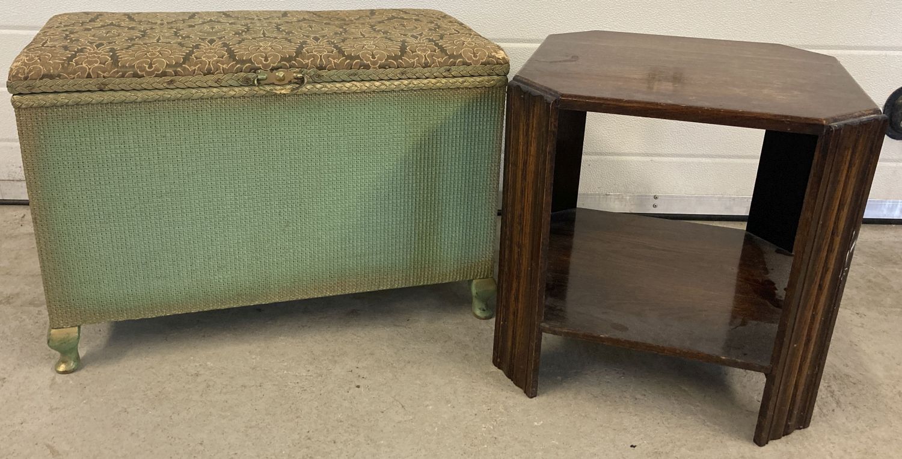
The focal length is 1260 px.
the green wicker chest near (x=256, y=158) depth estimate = 185 cm
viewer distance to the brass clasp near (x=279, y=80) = 180 cm
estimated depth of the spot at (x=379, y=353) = 197 cm
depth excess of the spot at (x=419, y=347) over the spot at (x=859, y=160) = 38 cm
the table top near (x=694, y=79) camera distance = 175 cm
